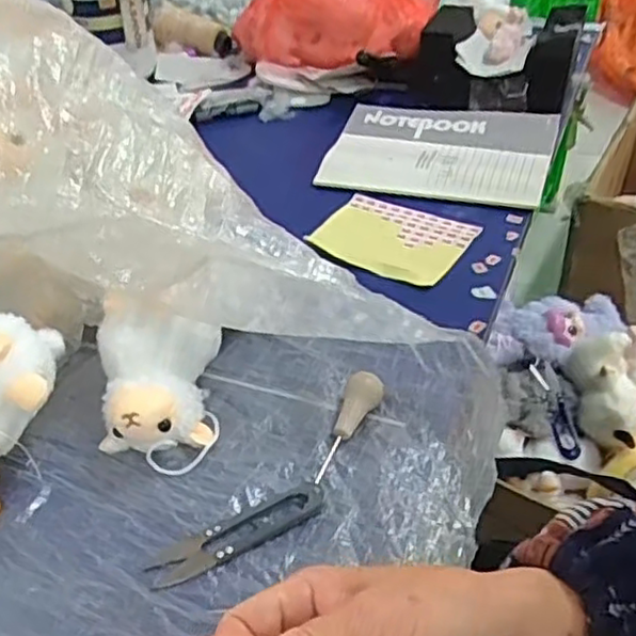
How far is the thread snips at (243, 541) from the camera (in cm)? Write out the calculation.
Opposite edges: (154, 579), (323, 494)
Physical size: about 10.3 cm
Apparent size = sqrt((323 - 154)^2 + (579 - 494)^2) = 189 px
Focal length: about 720 px
Depth = focal length * physical size / apparent size = 720 * 10.3 / 189 = 39.2 cm
